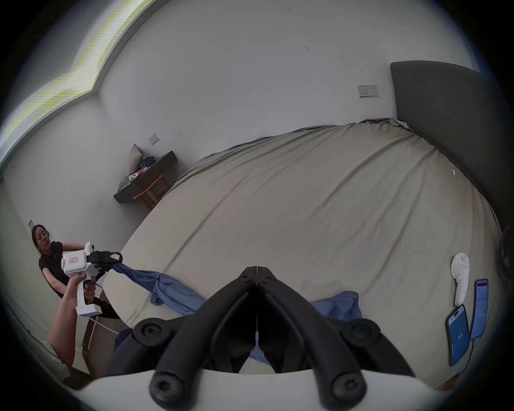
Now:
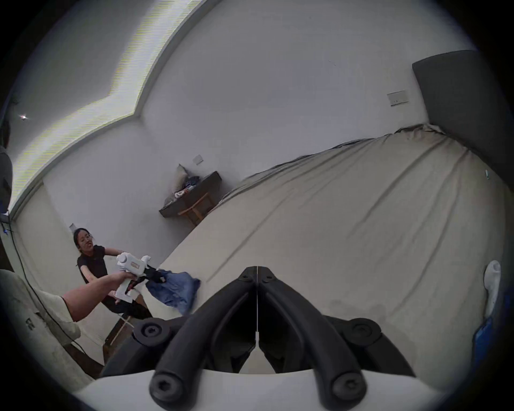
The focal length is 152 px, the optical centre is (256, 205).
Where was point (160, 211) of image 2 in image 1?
[114, 196]
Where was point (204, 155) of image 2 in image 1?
[160, 134]
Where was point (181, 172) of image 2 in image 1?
[136, 152]
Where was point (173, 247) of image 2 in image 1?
[130, 235]
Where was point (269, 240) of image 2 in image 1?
[226, 223]
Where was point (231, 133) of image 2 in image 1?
[190, 111]
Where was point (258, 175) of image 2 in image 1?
[215, 155]
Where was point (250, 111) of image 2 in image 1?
[212, 88]
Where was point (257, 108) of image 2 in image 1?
[220, 86]
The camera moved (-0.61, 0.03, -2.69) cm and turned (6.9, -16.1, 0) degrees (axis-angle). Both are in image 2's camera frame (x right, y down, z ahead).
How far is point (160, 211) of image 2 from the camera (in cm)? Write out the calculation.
Match in image 1: (114, 196)
Lens distortion: too large to triangulate
Depth ≈ 199.0 cm
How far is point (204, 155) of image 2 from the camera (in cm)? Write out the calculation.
Match in image 1: (160, 134)
Lens distortion: too large to triangulate
Depth ≈ 174.5 cm
